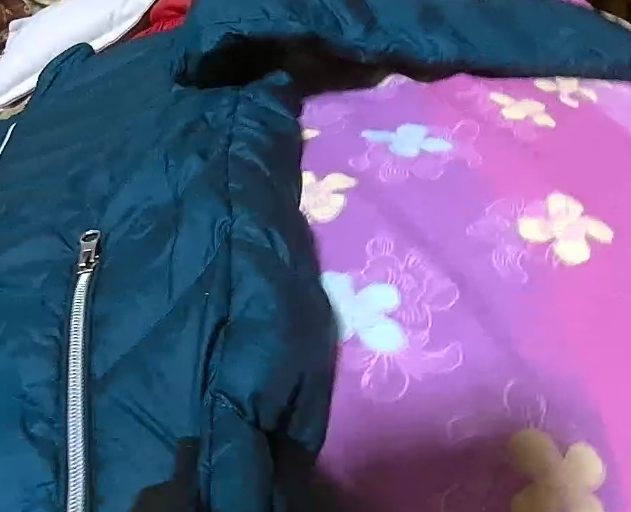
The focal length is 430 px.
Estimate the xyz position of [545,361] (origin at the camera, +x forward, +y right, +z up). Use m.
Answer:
(0.142, 0.087, -0.033)

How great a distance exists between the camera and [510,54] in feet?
0.928

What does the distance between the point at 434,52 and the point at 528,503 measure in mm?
286

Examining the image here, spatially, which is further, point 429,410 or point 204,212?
point 204,212

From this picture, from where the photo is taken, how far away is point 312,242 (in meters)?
0.193

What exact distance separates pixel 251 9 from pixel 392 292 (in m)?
0.212

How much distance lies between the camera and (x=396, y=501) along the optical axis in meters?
0.121

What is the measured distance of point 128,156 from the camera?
23.6 centimetres

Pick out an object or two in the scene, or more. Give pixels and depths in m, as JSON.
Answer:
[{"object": "pocket zip", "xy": [79, 392], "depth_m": 0.135}, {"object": "jacket", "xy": [79, 195], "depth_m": 0.223}]

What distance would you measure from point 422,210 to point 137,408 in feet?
0.494

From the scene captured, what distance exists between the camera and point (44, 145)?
31.6 cm

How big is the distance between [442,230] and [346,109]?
0.403 feet

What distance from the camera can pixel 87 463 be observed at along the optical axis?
11.7 centimetres

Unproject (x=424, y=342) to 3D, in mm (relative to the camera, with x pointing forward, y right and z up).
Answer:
(157, 41, -31)

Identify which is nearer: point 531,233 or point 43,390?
point 43,390

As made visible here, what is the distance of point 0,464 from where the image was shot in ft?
0.385

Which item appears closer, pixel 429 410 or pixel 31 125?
pixel 429 410

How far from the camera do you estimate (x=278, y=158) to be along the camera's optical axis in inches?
8.30
